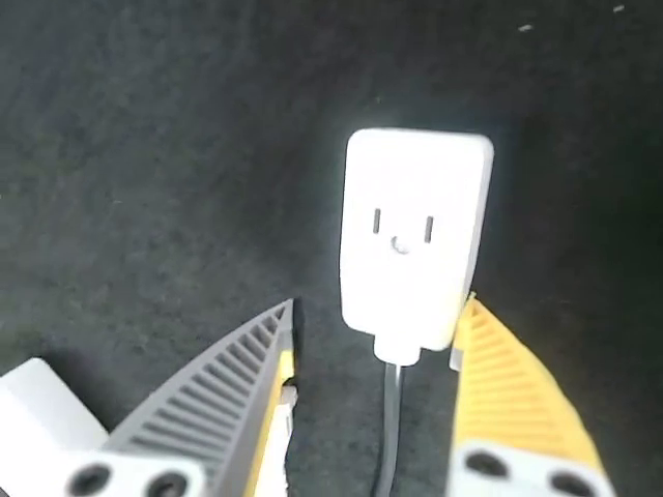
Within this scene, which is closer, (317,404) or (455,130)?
(455,130)

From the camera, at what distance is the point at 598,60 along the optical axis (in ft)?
0.368

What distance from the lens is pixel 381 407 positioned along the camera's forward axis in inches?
5.69

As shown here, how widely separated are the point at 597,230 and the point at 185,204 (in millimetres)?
112

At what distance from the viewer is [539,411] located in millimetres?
87

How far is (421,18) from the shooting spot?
117mm

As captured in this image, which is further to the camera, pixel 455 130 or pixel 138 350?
pixel 138 350

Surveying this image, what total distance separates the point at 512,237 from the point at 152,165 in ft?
0.338

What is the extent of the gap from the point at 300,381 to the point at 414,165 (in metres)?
0.079

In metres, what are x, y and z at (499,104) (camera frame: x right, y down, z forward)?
(0.045, -0.034, 0.118)

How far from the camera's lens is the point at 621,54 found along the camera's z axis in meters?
0.111

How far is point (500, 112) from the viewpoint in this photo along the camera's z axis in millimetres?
119

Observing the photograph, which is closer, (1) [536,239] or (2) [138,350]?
(1) [536,239]

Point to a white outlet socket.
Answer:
(414, 233)

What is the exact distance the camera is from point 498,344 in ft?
0.349

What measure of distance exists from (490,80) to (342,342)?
3.24 inches

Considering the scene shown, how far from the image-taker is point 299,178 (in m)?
0.132

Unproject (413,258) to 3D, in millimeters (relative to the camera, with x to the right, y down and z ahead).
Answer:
(22, 4, 111)
